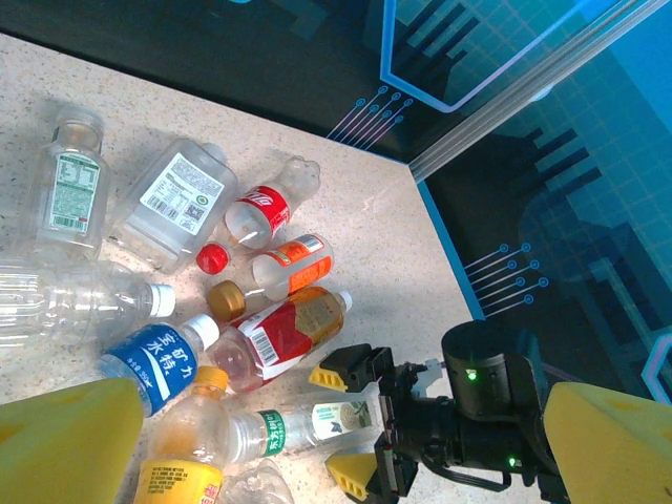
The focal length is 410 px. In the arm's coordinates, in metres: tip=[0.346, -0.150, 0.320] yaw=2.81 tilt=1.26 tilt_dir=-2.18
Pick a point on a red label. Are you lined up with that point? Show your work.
Red label: pixel (263, 196)
Spot straight below the gripper: below the picture
Offset right in the picture ≈ 0.082 m
Offset up in the picture ≈ 0.315 m
Picture right, in the arm's axes = (cos(yaw), sin(yaw)) = (cos(2.81), sin(2.81)) = (-0.946, 0.326)
Picture up, in the arm's axes = (-sin(yaw), cos(yaw)) = (-0.326, -0.946)
Move = offset right * picture right + offset up * picture up = 0.082 * (-0.946, 0.326) + 0.315 * (-0.326, -0.946) = (-0.180, -0.271) m
Goal = tip + move = (0.346, -0.150) + (-0.180, -0.271) = (0.166, -0.421) m
Distance to move = sqrt((-0.180)^2 + (-0.271)^2) = 0.325 m
Lined up (within 0.02 m)? 0.325 >= 0.02, so no
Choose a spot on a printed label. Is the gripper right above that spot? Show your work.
Printed label: pixel (183, 194)
Spot straight below the gripper: below the picture
Offset right in the picture ≈ 0.001 m
Offset up in the picture ≈ 0.271 m
Picture right, in the arm's axes = (cos(yaw), sin(yaw)) = (cos(2.81), sin(2.81)) = (-0.946, 0.326)
Picture up, in the arm's axes = (-sin(yaw), cos(yaw)) = (-0.326, -0.946)
Move = offset right * picture right + offset up * picture up = 0.001 * (-0.946, 0.326) + 0.271 * (-0.326, -0.946) = (-0.089, -0.256) m
Goal = tip + move = (0.346, -0.150) + (-0.089, -0.256) = (0.257, -0.406) m
Distance to move = sqrt((-0.089)^2 + (-0.256)^2) = 0.271 m
Lined up (within 0.02 m)? 0.271 >= 0.02, so no
